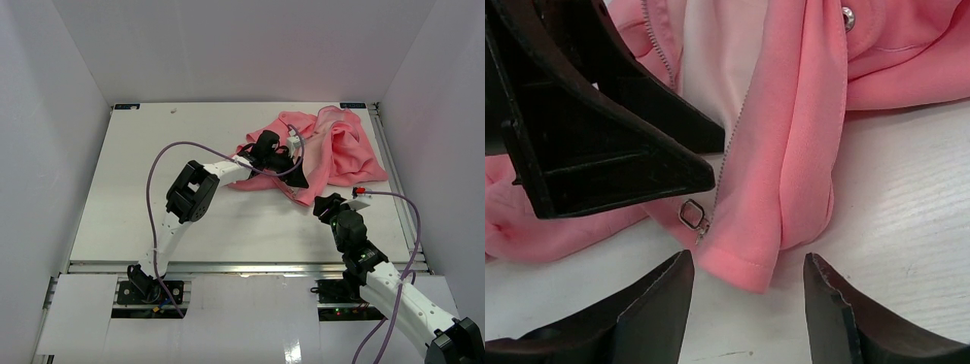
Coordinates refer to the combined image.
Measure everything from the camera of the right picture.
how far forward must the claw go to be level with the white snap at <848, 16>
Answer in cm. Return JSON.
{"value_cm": 13.3}
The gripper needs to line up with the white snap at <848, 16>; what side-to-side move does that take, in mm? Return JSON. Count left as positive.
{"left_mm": -49}
